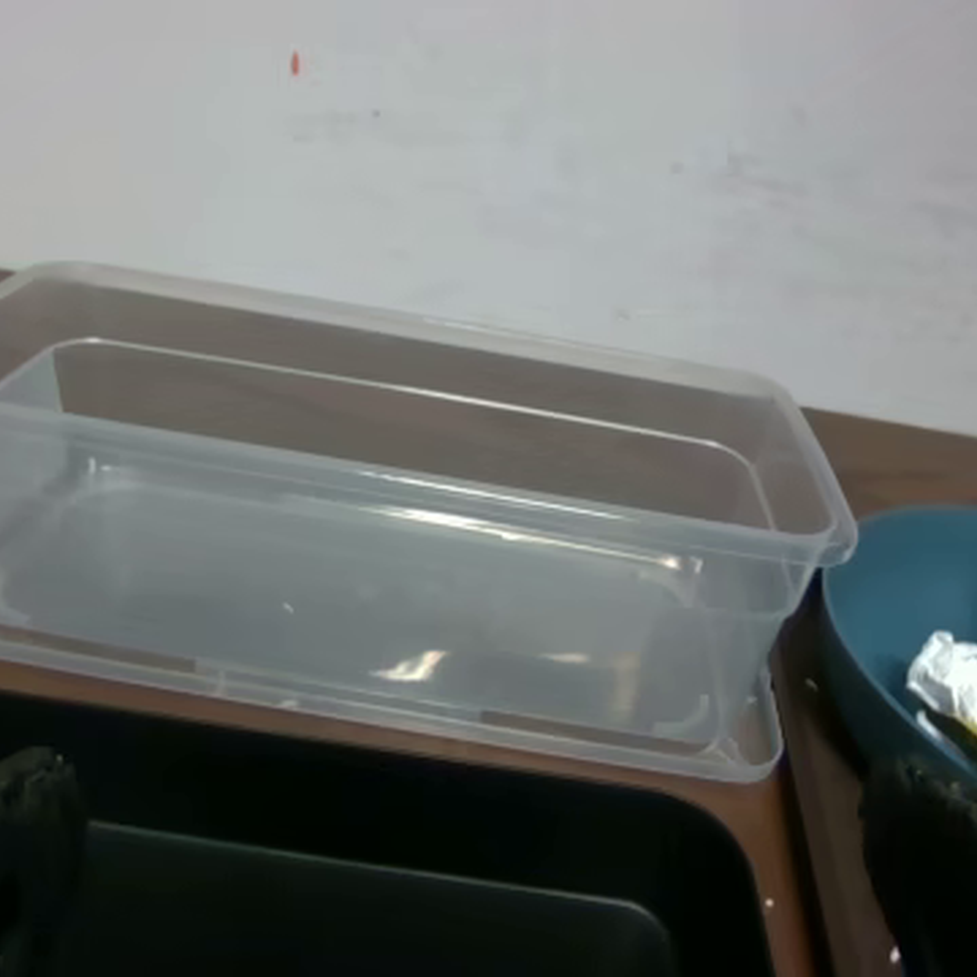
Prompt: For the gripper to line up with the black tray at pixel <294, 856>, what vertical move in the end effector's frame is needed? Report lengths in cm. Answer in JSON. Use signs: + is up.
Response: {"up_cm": -15}

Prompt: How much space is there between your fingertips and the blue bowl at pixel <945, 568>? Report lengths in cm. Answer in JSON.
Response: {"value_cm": 39}

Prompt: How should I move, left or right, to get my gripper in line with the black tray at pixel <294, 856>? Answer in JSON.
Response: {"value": "left"}

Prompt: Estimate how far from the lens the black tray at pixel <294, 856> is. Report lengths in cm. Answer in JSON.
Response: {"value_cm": 27}

